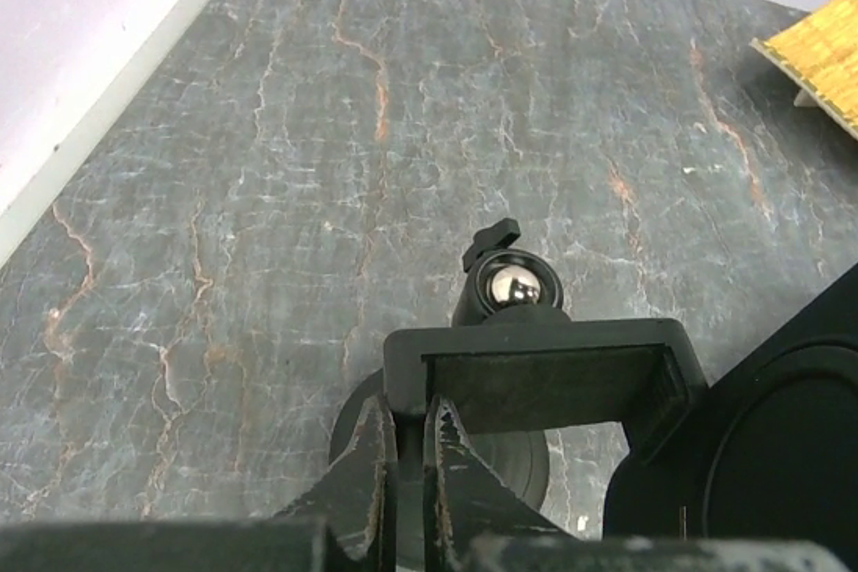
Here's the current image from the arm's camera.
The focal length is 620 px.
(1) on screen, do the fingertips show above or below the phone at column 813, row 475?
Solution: Above.
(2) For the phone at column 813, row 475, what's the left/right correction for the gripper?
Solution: Right 2.8 inches.
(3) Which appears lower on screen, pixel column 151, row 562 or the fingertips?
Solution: Pixel column 151, row 562.
